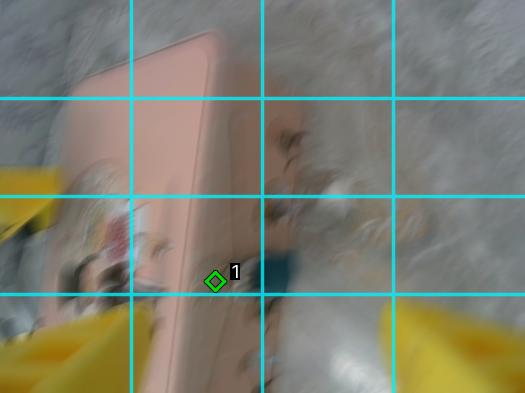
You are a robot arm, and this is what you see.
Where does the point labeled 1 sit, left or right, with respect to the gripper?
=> left
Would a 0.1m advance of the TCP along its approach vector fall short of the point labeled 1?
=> no
